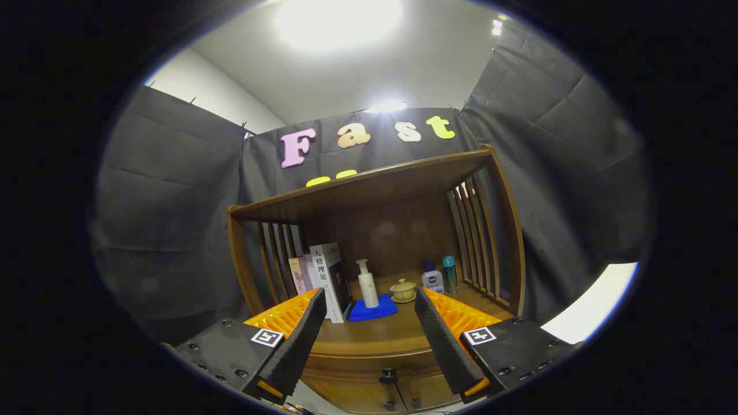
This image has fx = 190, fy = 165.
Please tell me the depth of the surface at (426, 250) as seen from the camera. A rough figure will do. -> about 25in
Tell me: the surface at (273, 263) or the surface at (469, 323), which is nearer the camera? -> the surface at (469, 323)
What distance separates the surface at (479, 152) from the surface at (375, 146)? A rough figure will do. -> about 38in
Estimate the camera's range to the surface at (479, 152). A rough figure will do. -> about 11in
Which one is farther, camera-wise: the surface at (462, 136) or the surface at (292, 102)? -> the surface at (292, 102)
